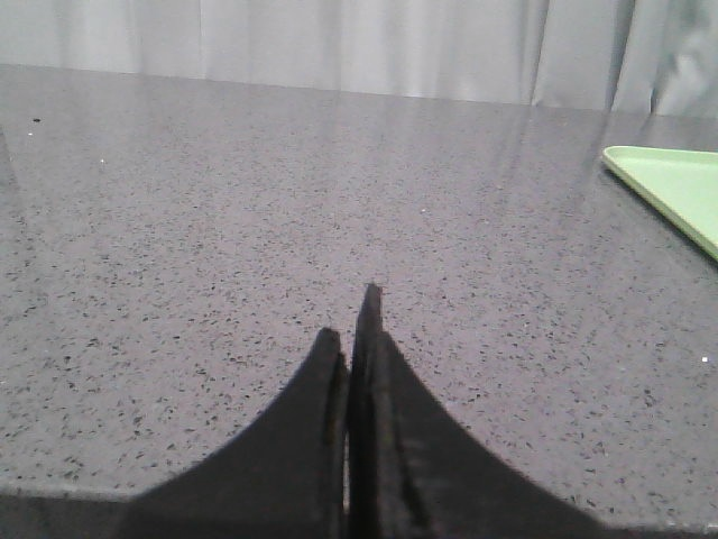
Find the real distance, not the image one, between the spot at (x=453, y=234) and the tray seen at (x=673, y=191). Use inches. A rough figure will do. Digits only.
9
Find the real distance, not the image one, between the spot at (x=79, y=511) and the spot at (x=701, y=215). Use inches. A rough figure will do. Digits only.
17
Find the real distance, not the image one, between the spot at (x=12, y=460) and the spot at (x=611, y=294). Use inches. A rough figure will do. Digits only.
11
